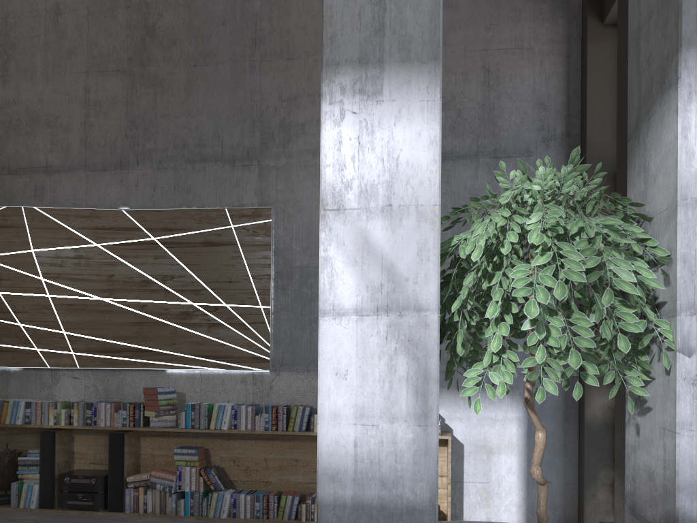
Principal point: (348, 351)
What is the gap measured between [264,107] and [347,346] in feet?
14.0

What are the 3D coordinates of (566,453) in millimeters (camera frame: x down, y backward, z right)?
(883, -5184, 1895)

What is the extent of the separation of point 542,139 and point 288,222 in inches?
93.0

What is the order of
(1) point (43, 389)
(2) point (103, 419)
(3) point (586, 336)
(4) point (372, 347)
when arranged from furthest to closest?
1. (1) point (43, 389)
2. (2) point (103, 419)
3. (4) point (372, 347)
4. (3) point (586, 336)

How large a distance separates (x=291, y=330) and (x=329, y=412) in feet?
11.7

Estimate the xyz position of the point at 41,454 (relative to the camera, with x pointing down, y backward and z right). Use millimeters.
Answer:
(954, -5529, -2841)

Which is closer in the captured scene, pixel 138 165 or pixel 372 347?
pixel 372 347

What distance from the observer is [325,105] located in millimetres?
2027

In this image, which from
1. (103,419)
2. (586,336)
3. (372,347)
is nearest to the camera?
(586,336)

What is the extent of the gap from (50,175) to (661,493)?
595cm

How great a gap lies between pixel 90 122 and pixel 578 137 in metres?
4.56

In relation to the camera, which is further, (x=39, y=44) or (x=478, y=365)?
(x=39, y=44)

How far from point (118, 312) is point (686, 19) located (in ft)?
16.4

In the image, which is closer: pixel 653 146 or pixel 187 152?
pixel 653 146

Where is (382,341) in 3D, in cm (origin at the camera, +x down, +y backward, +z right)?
(-3, -199, 11)

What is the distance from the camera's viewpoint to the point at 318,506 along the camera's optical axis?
2019mm

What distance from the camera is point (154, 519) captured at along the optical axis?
5.28 m

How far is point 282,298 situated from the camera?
218 inches

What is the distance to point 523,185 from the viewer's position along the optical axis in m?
1.93

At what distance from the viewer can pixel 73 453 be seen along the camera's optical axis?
577 cm

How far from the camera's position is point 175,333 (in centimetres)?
559

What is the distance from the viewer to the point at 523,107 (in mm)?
5257

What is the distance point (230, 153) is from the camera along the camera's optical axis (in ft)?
18.4
